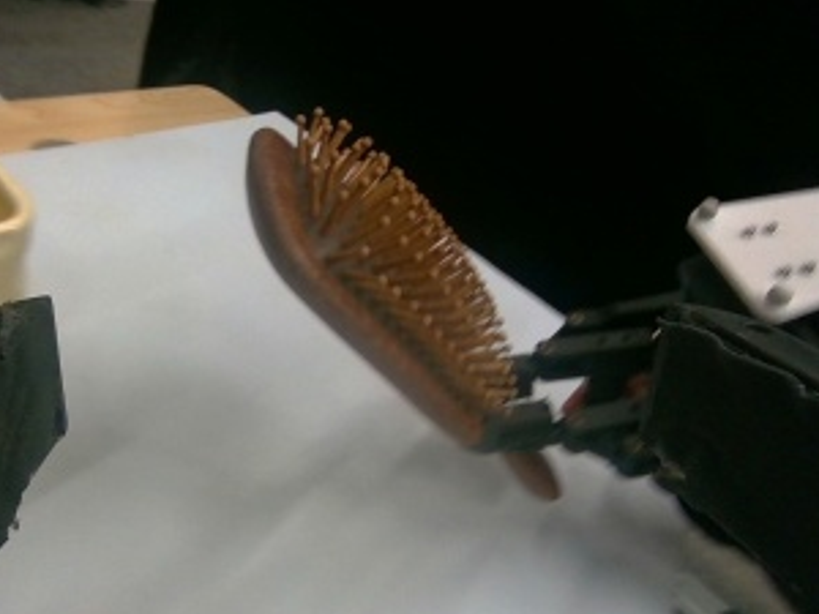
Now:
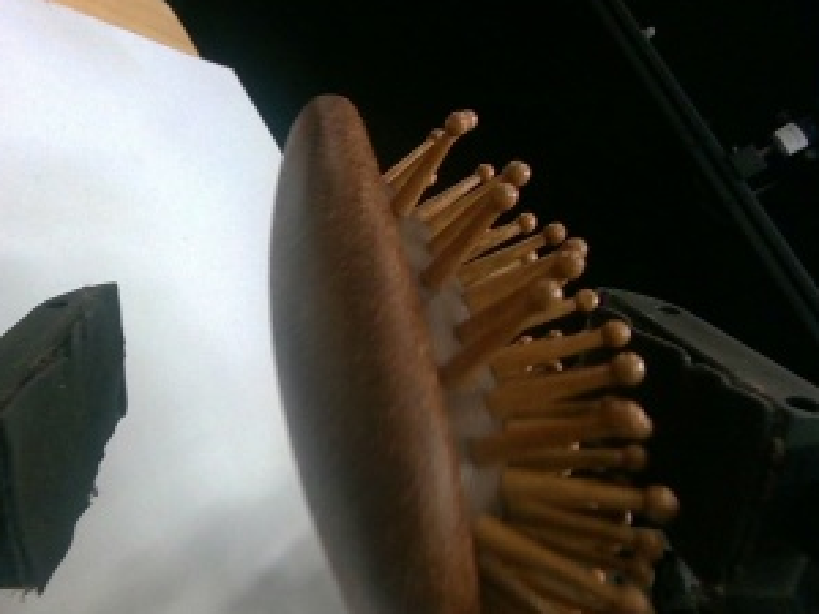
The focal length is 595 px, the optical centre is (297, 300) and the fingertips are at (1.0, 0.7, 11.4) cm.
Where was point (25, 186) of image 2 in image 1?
[162, 260]
